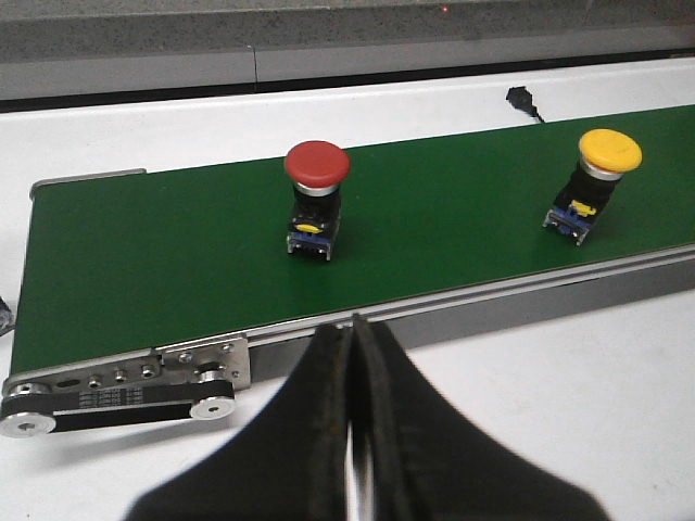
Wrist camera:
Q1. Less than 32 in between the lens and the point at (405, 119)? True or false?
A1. true

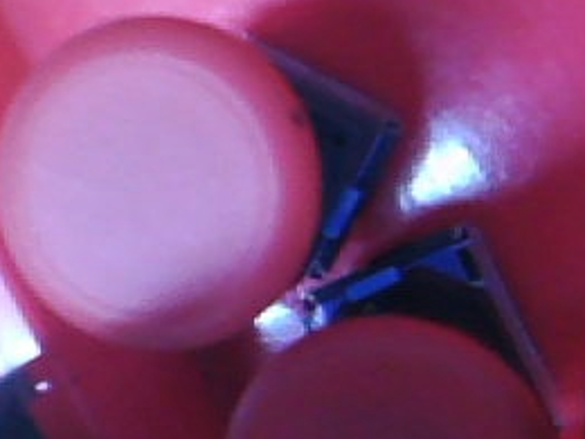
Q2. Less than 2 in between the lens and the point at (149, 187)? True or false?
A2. false

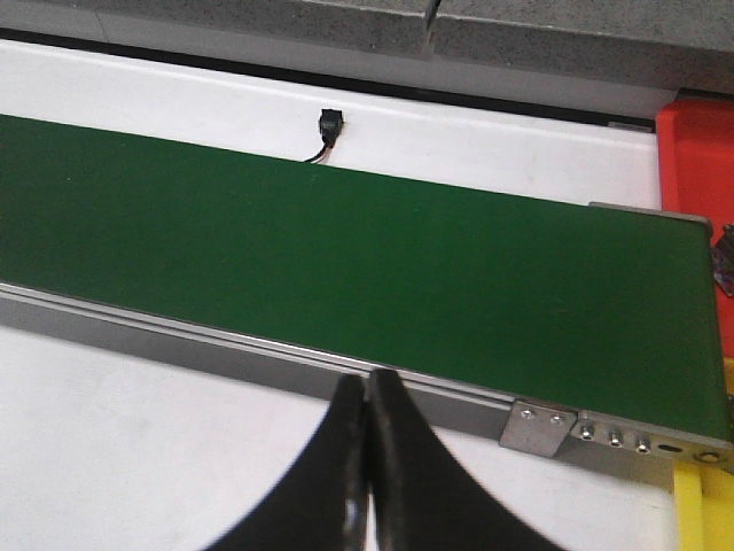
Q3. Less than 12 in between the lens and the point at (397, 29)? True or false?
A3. false

